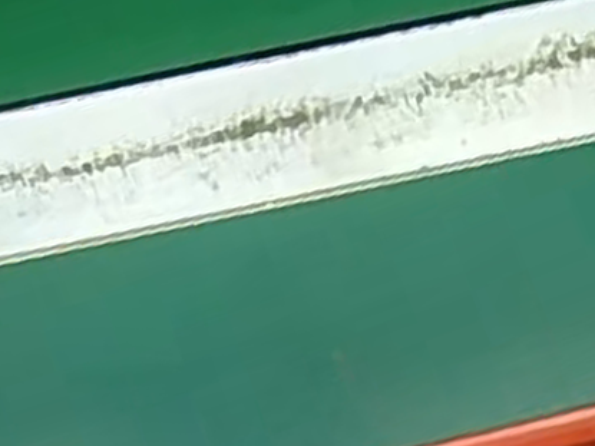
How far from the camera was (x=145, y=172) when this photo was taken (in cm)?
36.0

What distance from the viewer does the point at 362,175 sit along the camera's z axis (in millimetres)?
365

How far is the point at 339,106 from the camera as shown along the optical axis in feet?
1.210

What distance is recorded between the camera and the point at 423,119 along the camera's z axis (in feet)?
1.216

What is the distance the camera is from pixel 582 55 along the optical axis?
0.380m

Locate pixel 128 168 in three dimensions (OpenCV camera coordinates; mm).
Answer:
(-54, -17, 360)

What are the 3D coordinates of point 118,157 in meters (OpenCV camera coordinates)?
(-0.058, -0.021, 0.361)

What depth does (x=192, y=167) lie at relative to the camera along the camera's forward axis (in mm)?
361

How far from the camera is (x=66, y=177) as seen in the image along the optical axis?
359 mm

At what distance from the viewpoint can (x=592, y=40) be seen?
381 millimetres

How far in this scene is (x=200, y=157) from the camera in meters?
0.362

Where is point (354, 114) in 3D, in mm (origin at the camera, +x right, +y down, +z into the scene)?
(18, -35, 369)
